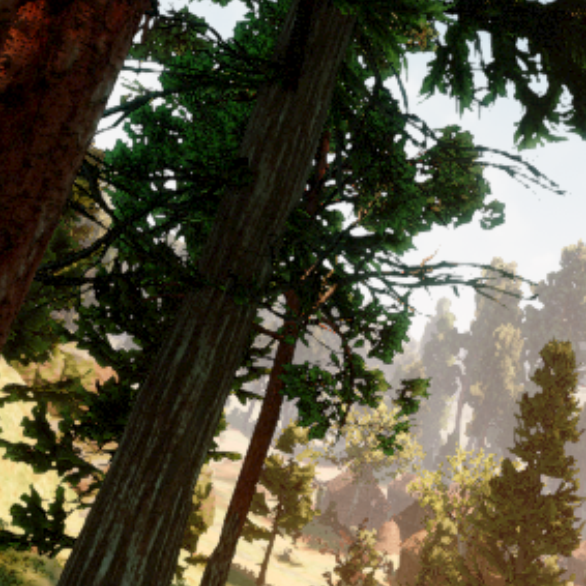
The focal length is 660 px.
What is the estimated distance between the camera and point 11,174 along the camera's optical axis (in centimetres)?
205

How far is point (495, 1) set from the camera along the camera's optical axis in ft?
44.6

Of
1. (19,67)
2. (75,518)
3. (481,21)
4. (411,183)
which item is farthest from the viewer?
(75,518)

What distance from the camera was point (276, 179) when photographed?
12499 mm

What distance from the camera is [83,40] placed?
2.04 metres

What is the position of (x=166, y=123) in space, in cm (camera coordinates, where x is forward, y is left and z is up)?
(1896, 320, 465)

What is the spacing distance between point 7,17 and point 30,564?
34223 mm

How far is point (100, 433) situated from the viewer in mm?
22956

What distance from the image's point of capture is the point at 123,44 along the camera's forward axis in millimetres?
2174

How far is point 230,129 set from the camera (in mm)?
16608

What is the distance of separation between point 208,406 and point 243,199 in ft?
12.2

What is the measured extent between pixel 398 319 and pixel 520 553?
34.5 metres

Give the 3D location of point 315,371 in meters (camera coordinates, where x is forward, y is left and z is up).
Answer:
(16.39, -0.69, -1.87)

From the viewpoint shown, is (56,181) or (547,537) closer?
(56,181)

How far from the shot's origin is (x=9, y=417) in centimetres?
4764

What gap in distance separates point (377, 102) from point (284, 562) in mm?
57577

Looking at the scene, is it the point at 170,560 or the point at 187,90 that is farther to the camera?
the point at 187,90

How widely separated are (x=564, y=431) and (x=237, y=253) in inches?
1530

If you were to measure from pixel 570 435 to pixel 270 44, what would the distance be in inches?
1404

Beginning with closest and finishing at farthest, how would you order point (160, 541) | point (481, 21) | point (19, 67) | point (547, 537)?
point (19, 67)
point (160, 541)
point (481, 21)
point (547, 537)

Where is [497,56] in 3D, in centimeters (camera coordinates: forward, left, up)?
(1500, -494, 569)

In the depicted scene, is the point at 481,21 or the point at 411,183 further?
the point at 411,183

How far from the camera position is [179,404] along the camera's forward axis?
38.6ft
